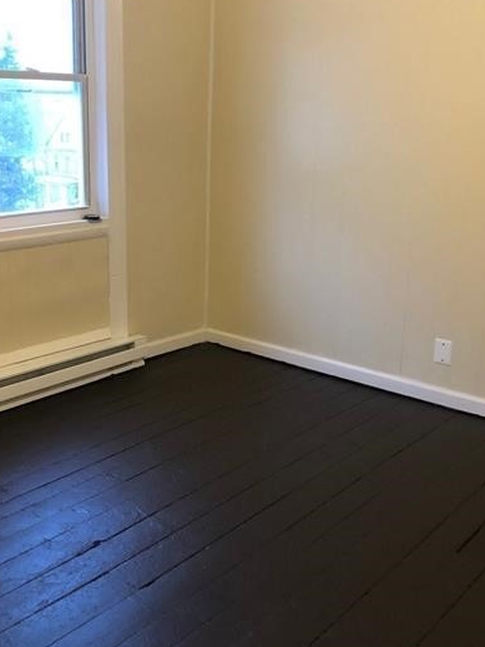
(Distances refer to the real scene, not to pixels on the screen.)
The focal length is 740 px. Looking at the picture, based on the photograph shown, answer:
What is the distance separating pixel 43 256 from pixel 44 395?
26.1 inches

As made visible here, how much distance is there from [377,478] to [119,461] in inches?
39.8

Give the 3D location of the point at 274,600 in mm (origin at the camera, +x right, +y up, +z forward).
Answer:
(94, -800, 2149)

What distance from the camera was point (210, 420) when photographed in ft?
11.0

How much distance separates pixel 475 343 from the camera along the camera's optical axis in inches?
136

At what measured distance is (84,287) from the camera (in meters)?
3.73

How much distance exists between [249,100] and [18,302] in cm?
163

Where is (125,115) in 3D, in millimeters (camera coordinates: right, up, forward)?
(-585, 1040, 3708)

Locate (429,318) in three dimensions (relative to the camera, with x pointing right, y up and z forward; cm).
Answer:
(90, 2, 357)

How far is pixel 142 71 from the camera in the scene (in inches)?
147

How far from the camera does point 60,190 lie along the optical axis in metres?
3.62

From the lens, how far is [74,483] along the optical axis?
2769 mm

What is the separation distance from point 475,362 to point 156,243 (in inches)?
69.8

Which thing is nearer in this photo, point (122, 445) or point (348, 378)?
point (122, 445)

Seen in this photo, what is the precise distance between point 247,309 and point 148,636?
2.47 m

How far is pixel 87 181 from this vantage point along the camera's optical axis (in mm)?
3720

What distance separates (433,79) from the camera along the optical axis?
3326mm

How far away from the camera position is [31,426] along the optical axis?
323 cm

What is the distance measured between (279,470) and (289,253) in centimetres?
146

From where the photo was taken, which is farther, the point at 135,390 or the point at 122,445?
the point at 135,390
